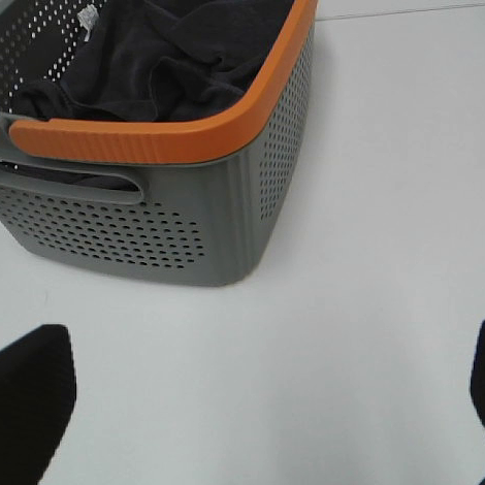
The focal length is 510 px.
Tell me how to nudge the arm so it's aiming right at the dark navy-grey terry towel at column 167, row 62. Use mm. Answer in JSON. Use signs: + is left and up. Answer: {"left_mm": 90, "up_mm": 46}
I need the approach-axis distance from the fingertips to the dark navy-grey terry towel at column 167, row 62. Use mm. Answer in JSON. Answer: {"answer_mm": 385}
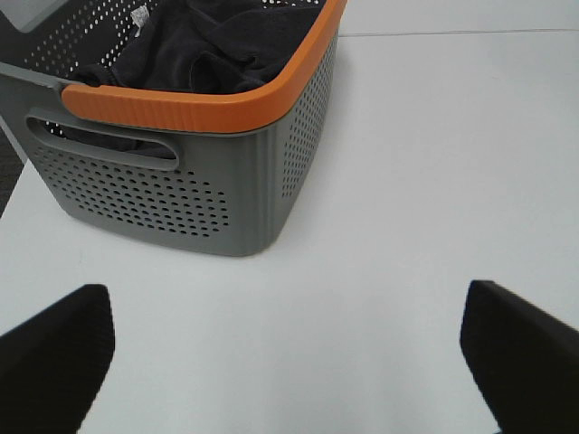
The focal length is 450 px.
I need the approach-axis distance from the fingertips to the grey perforated basket at column 182, row 203. Use mm. Answer in JSON. Answer: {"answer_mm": 239}
